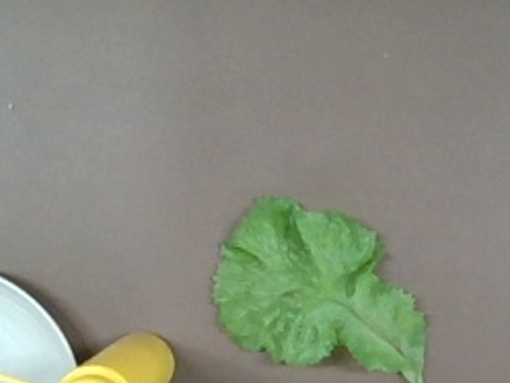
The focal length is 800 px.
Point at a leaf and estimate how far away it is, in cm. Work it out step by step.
Position in the image: (301, 295)
Edge pixels: (218, 269), (414, 303)
Size in pixels = sqrt((414 - 218)^2 + (303 - 269)^2) = 199 px
Real size: about 14.1 cm
Depth = focal length * real size / size in pixels = 800 * 14.1 / 199 = 56.7 cm
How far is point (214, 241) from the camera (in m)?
0.569
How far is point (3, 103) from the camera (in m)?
0.560
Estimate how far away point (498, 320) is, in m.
0.571
